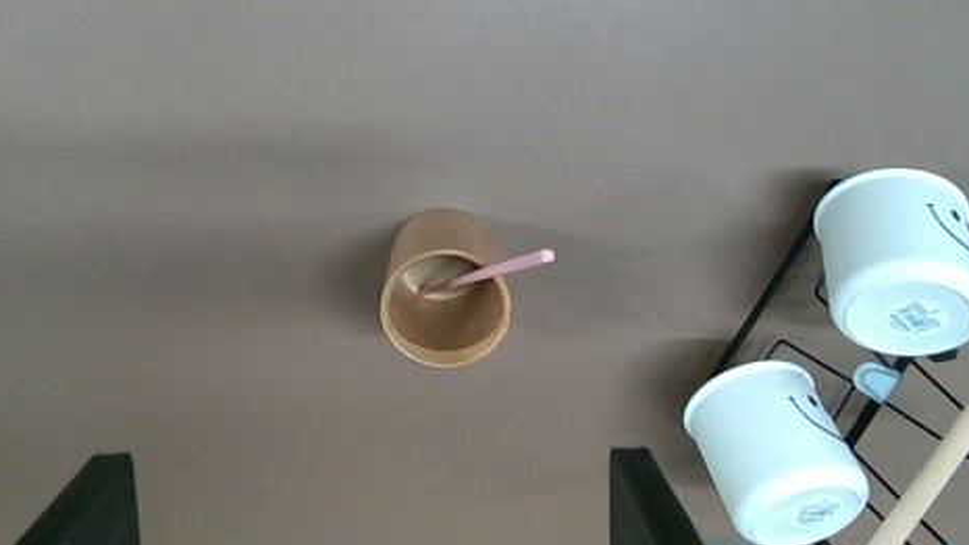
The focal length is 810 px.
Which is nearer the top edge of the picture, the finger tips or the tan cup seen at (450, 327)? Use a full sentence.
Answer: The tan cup seen at (450, 327) is nearer the top of the picture than the finger tips.
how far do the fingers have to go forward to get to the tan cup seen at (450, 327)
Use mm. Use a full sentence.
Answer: Measured along the approach axis, the fingertips are short of the tan cup seen at (450, 327) by 391 mm.
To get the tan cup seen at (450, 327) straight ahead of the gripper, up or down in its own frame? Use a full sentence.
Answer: For pointing at the tan cup seen at (450, 327), the required vertical shift in the gripper frame is down.
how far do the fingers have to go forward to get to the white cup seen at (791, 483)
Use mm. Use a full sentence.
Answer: Measured along the approach axis, the fingertips are short of the white cup seen at (791, 483) by 300 mm.
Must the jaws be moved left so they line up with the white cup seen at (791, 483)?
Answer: Nope.
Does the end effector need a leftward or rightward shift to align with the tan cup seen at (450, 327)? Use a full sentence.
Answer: To line up with the tan cup seen at (450, 327), the gripper must shift right.
